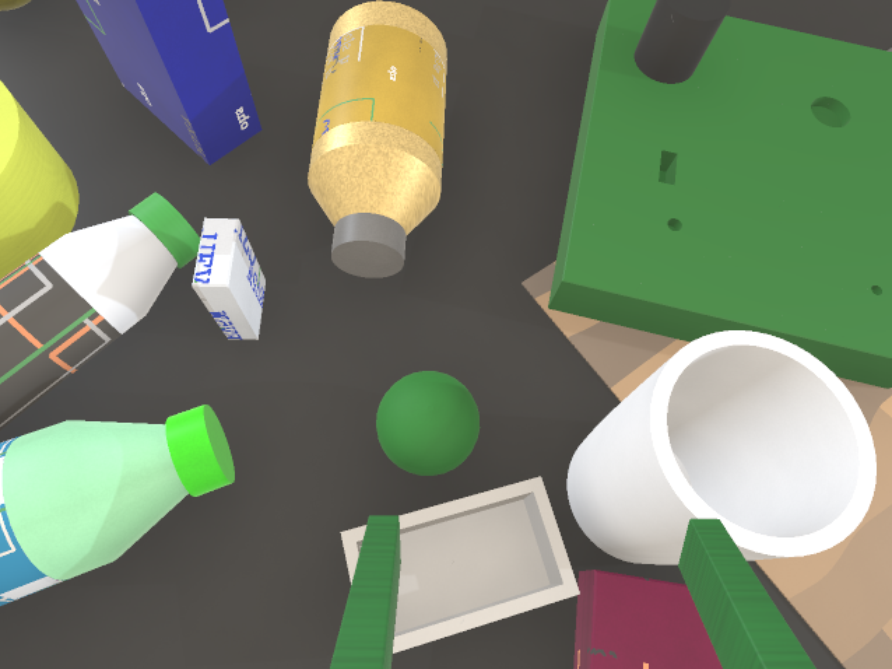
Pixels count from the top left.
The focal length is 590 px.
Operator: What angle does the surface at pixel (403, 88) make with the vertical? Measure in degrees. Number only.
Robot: 69
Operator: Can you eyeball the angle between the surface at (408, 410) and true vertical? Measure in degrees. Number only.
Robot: 67
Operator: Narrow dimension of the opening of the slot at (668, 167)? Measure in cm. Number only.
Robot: 0.8
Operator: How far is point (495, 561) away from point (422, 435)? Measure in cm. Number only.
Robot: 5.9
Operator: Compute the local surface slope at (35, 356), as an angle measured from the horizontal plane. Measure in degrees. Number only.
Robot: 58
